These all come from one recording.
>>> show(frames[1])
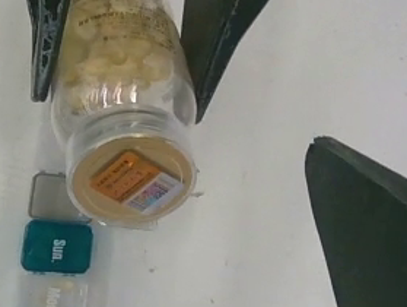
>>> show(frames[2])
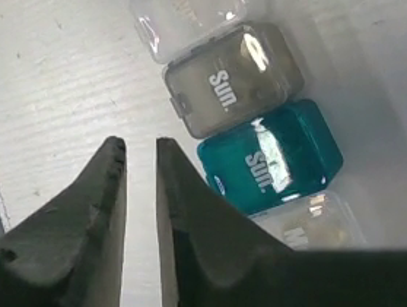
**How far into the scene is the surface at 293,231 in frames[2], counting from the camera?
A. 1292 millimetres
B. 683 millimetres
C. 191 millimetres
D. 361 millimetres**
C.

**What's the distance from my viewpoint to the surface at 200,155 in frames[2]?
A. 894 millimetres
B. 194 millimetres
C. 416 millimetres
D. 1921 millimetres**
B.

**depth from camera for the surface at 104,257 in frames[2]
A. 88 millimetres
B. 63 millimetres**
A.

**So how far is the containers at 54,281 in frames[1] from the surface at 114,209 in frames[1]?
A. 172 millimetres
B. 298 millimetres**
A.

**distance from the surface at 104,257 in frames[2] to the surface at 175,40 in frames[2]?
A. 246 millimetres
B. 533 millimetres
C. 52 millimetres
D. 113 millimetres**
D.

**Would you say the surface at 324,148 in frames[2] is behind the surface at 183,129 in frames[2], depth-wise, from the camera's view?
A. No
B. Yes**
A.

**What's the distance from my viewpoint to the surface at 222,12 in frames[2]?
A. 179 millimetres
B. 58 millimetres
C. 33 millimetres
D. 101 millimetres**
A.

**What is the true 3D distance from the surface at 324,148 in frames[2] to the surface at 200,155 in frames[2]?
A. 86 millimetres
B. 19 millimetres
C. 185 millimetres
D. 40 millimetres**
D.

